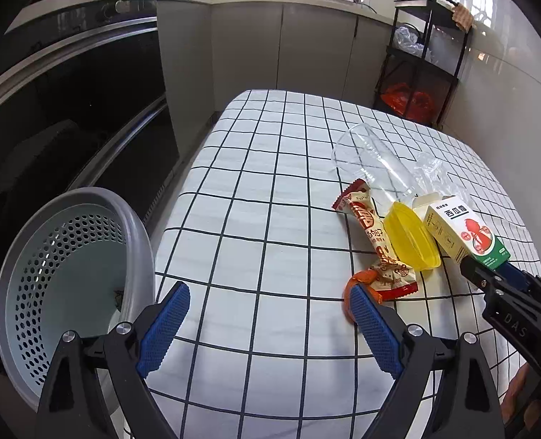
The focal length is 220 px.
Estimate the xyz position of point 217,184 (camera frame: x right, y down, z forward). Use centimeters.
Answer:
(-5.8, -3.8, 23.4)

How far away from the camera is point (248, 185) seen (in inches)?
9.30

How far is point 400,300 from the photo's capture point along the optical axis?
0.519ft

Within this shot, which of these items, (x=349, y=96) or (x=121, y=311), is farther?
(x=349, y=96)

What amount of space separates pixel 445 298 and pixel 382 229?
0.11 m

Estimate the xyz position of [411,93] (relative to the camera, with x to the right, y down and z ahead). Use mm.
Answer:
(550, -500, 616)

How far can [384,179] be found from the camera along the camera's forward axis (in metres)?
0.26

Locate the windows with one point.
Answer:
[480, 8]

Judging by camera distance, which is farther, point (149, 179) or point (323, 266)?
point (149, 179)

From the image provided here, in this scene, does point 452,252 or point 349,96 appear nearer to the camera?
point 452,252

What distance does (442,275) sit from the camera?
0.565 ft

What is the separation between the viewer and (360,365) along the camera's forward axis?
12.5 centimetres

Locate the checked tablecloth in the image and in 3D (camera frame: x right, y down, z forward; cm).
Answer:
(270, 207), at (0.0, -1.2, 21.7)

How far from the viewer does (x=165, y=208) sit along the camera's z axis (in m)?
0.77

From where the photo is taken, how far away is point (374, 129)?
36.0cm

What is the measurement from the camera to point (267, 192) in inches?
9.12

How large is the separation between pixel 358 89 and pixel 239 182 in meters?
1.08

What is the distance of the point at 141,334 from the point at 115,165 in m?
0.55

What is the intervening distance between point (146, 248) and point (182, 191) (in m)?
0.09
